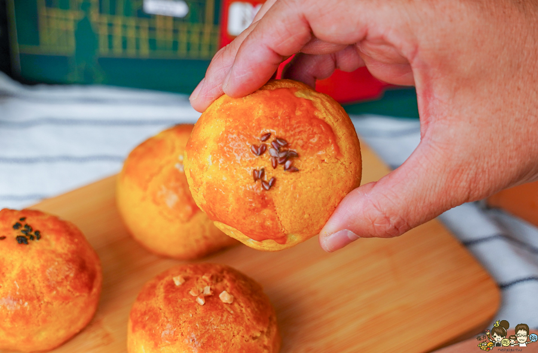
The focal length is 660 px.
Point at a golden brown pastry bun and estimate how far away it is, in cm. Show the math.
Pixel: (272, 163)
Edge pixels: (192, 196), (354, 129)
Size in the image = √((354 − 192)² + (196 − 129)²) = 175 px
True size ≈ 6.1 cm
Distance from the camera = focal length × true size / size in the image = 660 × 6.1 / 175 = 23.0 cm
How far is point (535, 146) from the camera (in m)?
0.231
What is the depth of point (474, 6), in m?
0.223
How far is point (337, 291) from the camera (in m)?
0.320
